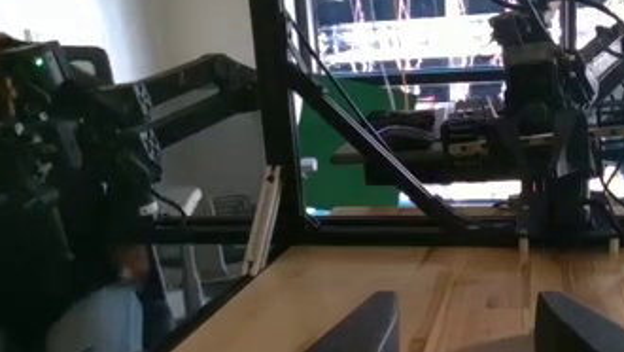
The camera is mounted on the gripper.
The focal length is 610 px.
camera to the spot at pixel column 420, row 74 distance pls
[millimeters] Just the number.
Answer:
3511
What's the camera depth reading for the spot at pixel column 437, row 67 (millimeters)? Just the number.
Answer:
3478
Guess how far the spot at pixel column 515, row 23 is from the lens. [millimeters] Just the number.
Answer:
596
Determine whether the spot at pixel column 346, row 337 is positioned farther from the camera than the spot at pixel column 275, row 199.
Answer:
no
how far is it the spot at pixel column 437, row 67 to the spot at pixel column 275, row 199
[millimeters] Just the number.
Answer:
2858
what depth is the spot at pixel column 176, row 80 at
[millimeters] Just the number.
Answer:
950
the depth at the spot at pixel column 450, row 226 (millimeters)? Just the number.
Answer:
764
Please estimate how far the spot at pixel column 346, row 337 lies from the spot at pixel column 420, row 74. [millimeters] Just the number.
Answer:
3536
